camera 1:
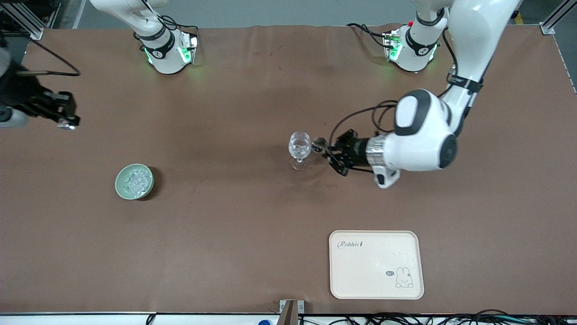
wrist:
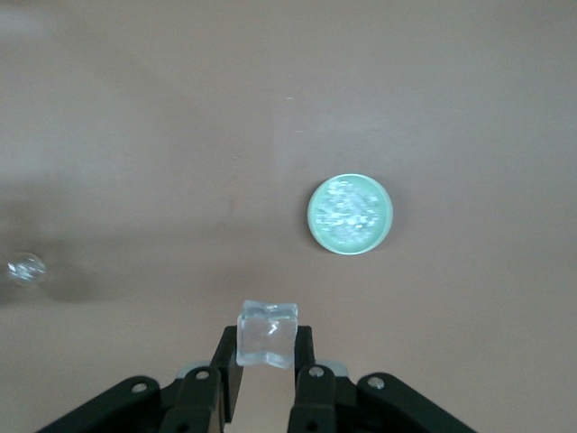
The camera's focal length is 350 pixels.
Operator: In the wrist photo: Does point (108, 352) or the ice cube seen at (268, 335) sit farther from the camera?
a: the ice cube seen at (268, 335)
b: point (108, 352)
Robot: b
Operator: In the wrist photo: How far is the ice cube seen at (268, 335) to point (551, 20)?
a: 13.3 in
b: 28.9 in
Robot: b
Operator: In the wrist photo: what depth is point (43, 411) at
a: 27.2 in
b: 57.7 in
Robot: a
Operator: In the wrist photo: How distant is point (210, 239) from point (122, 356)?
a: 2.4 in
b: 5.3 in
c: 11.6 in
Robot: c
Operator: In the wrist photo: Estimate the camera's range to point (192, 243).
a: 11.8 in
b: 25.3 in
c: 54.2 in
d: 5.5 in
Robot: b
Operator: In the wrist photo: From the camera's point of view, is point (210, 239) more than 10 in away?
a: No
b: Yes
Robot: b
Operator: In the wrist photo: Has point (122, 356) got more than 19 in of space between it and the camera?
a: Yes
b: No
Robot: a
